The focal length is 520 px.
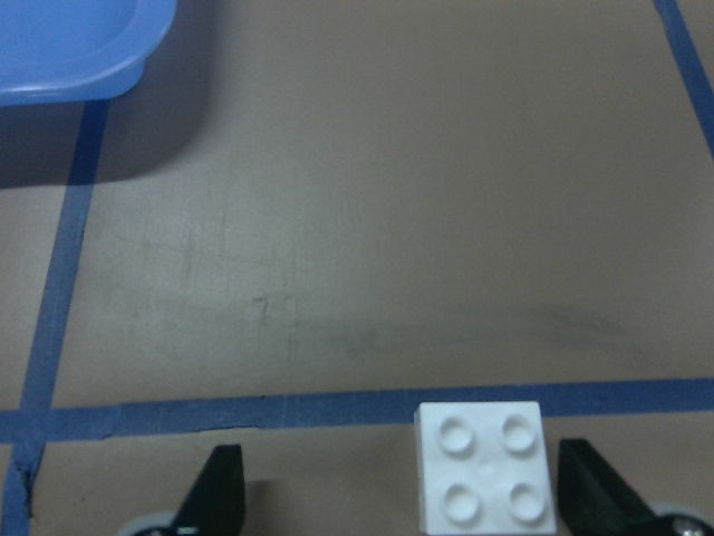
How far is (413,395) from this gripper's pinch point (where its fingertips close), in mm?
19

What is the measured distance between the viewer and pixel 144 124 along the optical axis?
0.20m

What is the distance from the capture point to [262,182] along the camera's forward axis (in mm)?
193

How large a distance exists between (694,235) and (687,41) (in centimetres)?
9.4

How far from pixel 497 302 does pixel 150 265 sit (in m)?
0.12

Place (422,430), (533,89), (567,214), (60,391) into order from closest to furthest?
(422,430) < (60,391) < (567,214) < (533,89)

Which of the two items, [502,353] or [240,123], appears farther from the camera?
[240,123]

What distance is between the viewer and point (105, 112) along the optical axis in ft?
0.67

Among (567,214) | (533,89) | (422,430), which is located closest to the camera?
(422,430)

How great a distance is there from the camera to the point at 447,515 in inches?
5.15

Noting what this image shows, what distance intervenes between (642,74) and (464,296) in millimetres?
125

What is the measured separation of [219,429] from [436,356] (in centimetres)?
7.1

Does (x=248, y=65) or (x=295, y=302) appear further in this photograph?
(x=248, y=65)

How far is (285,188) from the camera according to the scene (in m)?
0.19

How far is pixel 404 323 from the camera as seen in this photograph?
0.17 meters

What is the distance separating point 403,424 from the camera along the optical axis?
6.22 inches

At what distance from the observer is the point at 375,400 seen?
0.16 meters

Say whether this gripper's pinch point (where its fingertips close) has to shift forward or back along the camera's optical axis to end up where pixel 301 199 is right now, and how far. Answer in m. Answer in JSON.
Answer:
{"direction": "forward", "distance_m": 0.030}

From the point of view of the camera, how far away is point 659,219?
7.25 inches

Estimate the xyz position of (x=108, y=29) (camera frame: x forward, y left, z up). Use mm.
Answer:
(221, 107, 102)

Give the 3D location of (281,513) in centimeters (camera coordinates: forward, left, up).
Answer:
(14.9, 2.2, -7.0)

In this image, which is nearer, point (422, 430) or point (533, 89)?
point (422, 430)

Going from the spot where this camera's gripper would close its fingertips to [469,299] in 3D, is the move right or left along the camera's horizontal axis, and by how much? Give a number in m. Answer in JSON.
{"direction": "right", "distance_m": 0.025}

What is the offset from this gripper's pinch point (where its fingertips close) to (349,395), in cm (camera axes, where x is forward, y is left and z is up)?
(0.1, 1.5, 1.8)

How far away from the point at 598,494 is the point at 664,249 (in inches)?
3.81

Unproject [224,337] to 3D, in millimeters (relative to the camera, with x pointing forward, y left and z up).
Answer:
(169, 44, -23)

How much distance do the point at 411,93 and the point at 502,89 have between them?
37 millimetres
